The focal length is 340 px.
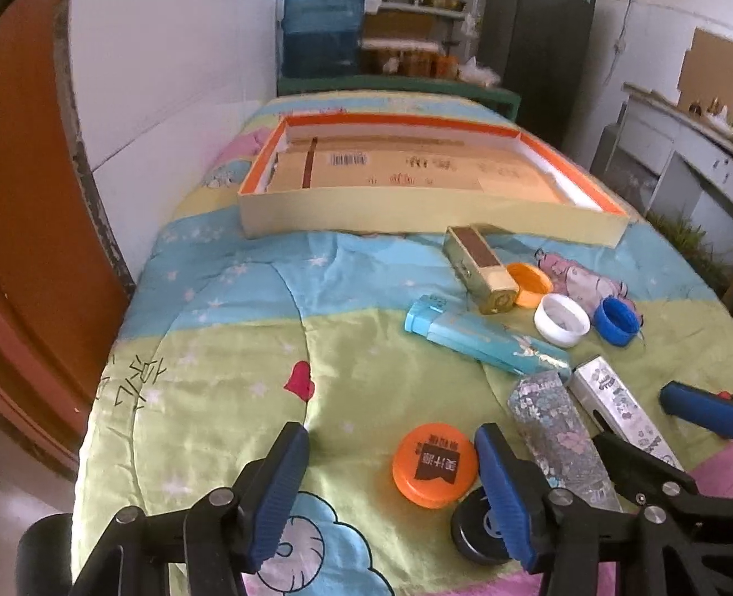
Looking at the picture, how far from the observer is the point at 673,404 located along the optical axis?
11.8 centimetres

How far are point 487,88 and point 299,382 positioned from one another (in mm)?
1224

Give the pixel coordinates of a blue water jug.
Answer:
(323,24)

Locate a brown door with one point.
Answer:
(2,219)

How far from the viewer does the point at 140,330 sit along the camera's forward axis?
6.20 inches

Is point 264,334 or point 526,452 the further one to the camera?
point 264,334

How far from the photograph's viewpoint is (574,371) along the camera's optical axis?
0.133 m

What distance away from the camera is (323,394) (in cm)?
13.3

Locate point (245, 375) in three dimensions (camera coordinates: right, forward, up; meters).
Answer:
(-0.052, 0.138, -0.032)

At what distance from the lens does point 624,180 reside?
1205 mm

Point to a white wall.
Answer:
(164, 65)

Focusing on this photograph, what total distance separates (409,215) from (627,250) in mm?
207

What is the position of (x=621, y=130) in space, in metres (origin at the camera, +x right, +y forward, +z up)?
(1.108, 1.087, 0.809)

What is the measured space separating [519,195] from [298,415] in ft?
0.881

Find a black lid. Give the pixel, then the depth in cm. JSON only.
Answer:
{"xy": [479, 525], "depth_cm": 8.7}

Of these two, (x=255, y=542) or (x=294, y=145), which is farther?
(x=294, y=145)

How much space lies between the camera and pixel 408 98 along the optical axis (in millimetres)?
657

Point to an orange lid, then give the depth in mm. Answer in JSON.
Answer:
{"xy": [434, 464], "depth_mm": 104}

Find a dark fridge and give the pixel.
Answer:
(538,37)

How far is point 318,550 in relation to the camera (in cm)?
8.8

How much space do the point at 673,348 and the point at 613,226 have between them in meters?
0.114

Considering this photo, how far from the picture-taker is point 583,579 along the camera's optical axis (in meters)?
0.037

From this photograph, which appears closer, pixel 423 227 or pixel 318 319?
pixel 318 319
